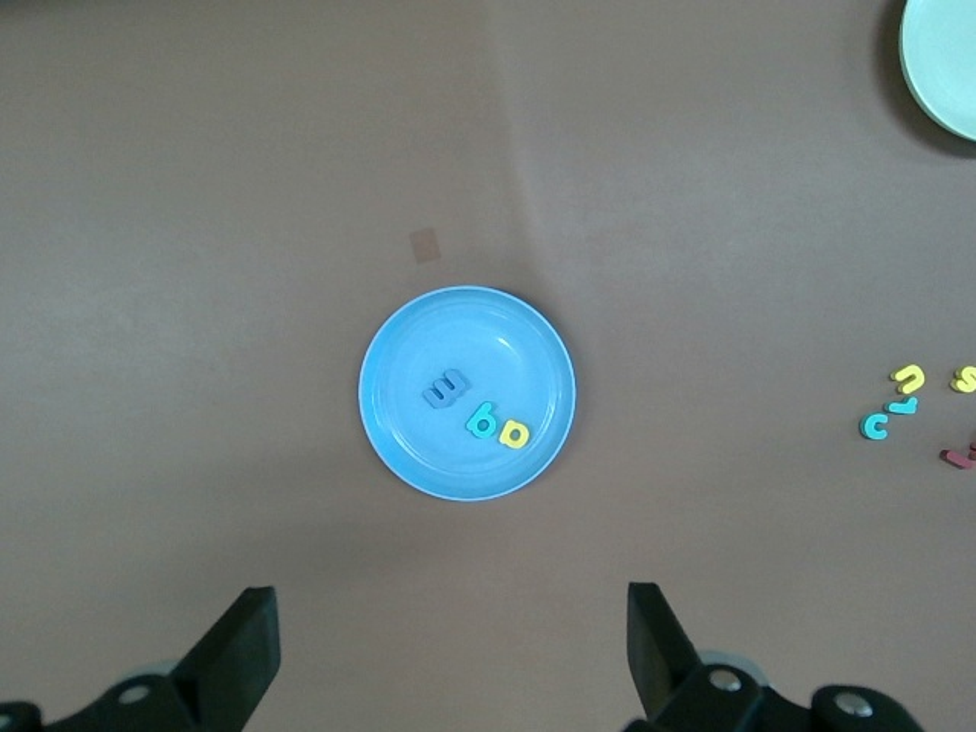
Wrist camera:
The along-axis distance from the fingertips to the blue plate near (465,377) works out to 16 in.
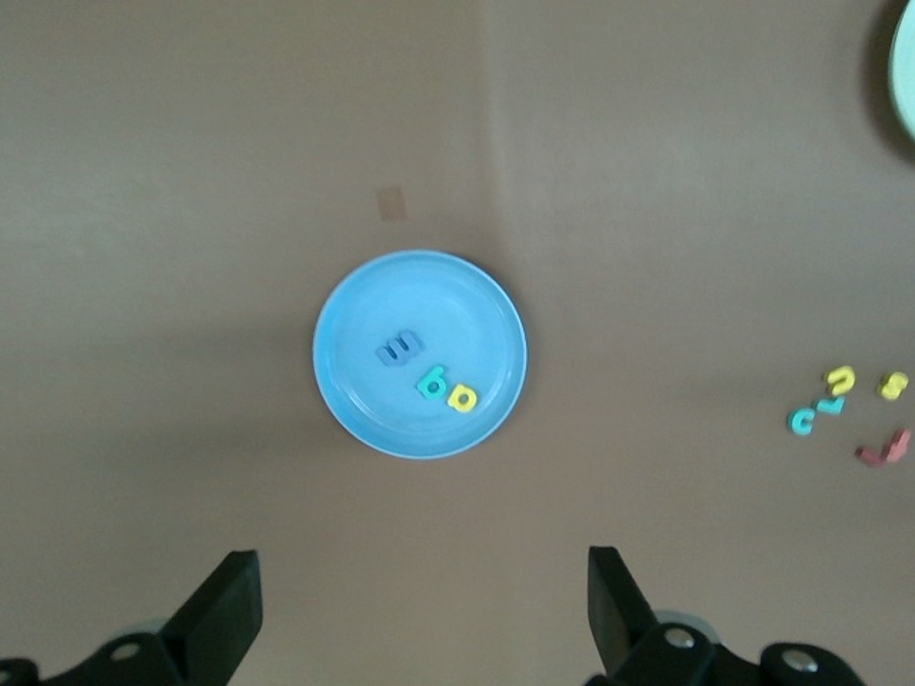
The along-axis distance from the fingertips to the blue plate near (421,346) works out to 15 in.
